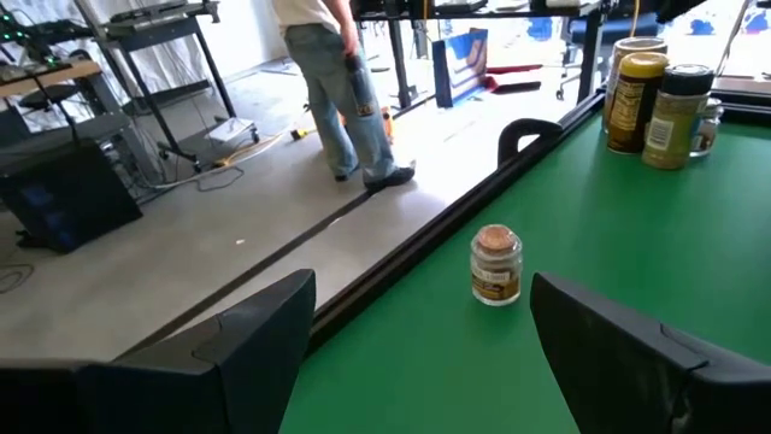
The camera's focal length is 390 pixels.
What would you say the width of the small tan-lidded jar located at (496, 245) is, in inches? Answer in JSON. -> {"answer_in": 1.5}
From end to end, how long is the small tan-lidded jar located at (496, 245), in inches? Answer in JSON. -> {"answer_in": 2.6}
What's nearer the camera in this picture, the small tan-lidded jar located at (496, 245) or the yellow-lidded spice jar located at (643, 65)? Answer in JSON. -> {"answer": "small tan-lidded jar"}
